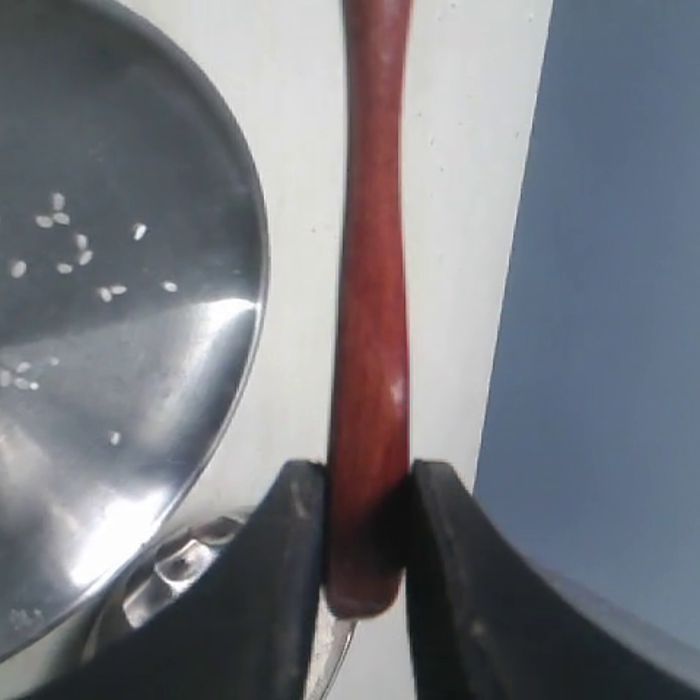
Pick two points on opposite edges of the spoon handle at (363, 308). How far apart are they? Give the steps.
Actual size ~ 1.0 cm
Edge pixels: (339, 308), (406, 310)
Size in the image = sqrt((406 - 339)**2 + (310 - 308)**2) = 67 px
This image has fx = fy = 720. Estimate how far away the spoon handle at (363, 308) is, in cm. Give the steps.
Depth = focal length * actual size / size in the image = 720 * 1.0 / 67 = 10.7 cm
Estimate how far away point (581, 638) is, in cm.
7.0
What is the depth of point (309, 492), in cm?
10.2
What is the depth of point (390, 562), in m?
0.108
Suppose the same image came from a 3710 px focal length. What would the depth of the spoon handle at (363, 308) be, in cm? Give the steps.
Depth = focal length * actual size / size in the image = 3710 * 1.0 / 67 = 55.4 cm
